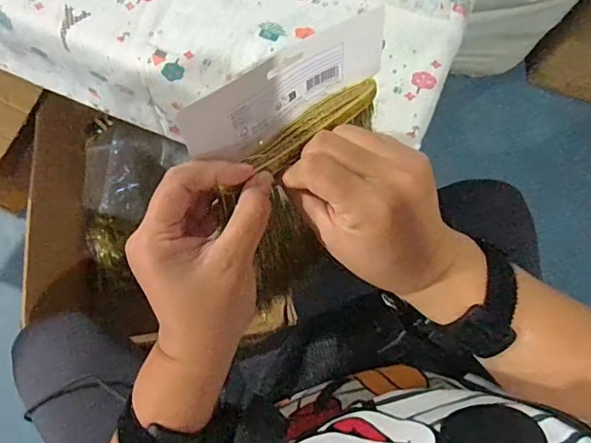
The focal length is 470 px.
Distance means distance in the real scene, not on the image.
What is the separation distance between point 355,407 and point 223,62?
0.30 metres

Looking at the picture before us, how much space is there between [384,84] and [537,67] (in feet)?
3.53

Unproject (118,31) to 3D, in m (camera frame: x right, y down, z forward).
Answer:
(-0.169, -0.181, 0.419)

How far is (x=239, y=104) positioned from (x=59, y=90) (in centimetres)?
39.3

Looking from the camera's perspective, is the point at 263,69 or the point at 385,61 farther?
the point at 385,61

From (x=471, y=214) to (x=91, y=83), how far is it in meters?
0.56

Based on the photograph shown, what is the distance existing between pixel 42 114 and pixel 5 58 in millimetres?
401

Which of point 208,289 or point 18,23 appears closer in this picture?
point 208,289

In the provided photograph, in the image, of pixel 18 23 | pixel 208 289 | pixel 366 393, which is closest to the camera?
pixel 208 289

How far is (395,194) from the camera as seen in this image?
267 millimetres

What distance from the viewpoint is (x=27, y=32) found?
433mm

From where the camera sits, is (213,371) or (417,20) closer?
(213,371)

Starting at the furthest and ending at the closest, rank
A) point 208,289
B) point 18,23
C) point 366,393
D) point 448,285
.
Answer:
point 18,23 → point 366,393 → point 448,285 → point 208,289

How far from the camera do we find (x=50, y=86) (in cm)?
55.5

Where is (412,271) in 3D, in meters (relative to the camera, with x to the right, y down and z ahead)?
(0.071, 0.029, 0.305)

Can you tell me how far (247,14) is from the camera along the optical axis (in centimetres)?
43.3

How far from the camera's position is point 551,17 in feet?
3.63

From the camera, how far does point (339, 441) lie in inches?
12.29

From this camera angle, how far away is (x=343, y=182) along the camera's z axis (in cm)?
26.7

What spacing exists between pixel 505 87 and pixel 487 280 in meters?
1.22

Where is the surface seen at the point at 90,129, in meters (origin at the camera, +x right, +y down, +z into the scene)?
(-0.463, -0.209, 1.012)

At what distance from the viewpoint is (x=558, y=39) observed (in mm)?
1202

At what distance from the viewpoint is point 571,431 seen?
0.27 metres
